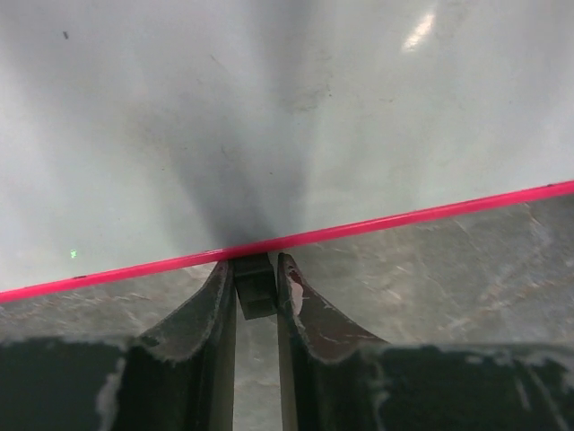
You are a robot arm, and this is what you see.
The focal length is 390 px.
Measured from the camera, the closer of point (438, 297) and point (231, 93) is point (231, 93).
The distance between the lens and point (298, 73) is 9 centimetres.
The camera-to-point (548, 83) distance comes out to 9 centimetres.
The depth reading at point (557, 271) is 16 centimetres.
